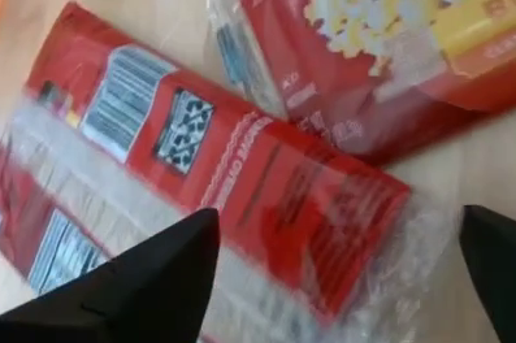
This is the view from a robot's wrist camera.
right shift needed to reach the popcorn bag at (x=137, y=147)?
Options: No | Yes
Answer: No
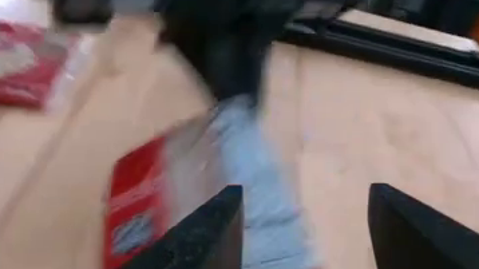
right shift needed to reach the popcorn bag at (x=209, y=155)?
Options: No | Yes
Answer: No
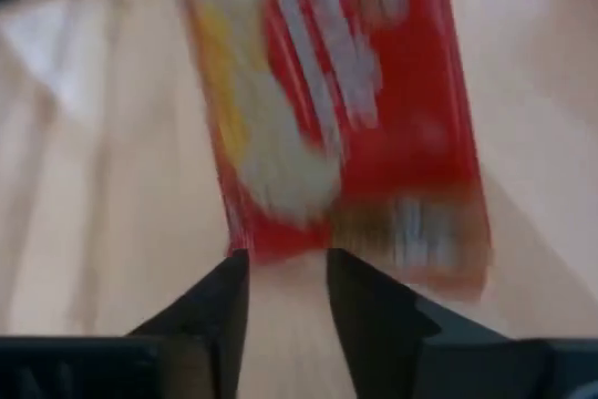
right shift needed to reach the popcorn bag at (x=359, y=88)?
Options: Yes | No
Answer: Yes
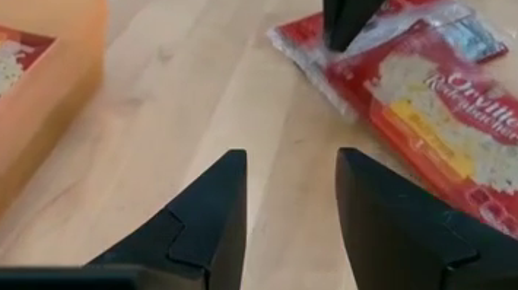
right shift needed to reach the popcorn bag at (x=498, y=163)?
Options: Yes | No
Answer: Yes
